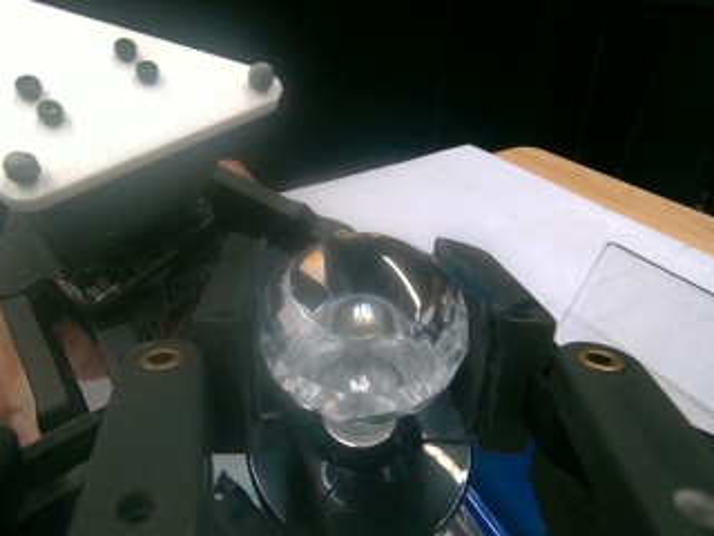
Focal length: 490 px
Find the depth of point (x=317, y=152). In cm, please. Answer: 113.8 centimeters
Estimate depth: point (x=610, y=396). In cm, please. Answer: 6.4 centimeters
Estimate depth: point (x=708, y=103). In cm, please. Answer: 130.3 centimeters
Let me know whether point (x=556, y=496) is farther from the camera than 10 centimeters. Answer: no
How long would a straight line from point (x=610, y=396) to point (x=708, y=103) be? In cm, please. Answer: 156.2 centimeters
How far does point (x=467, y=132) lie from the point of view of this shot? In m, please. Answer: 1.432 meters
